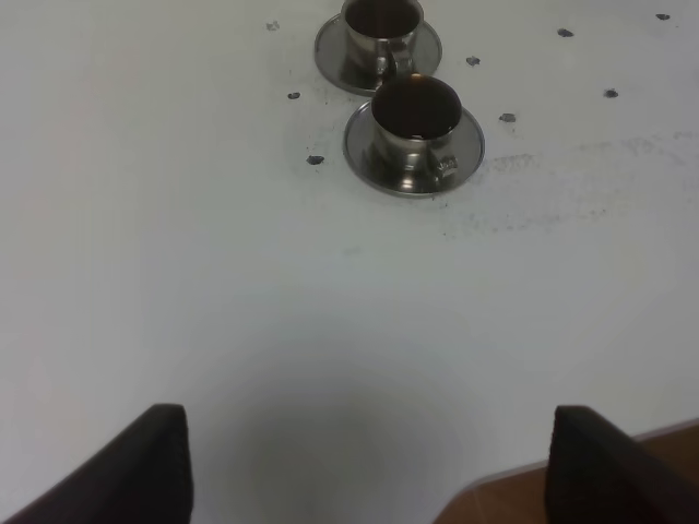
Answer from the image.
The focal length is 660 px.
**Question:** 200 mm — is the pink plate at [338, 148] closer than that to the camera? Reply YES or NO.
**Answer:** The camera can't see the pink plate from here.

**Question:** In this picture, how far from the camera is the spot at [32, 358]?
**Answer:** About 358 mm.

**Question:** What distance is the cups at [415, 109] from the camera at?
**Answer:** About 395 mm from the camera.

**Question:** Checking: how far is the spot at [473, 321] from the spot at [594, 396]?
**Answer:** Around 72 mm.

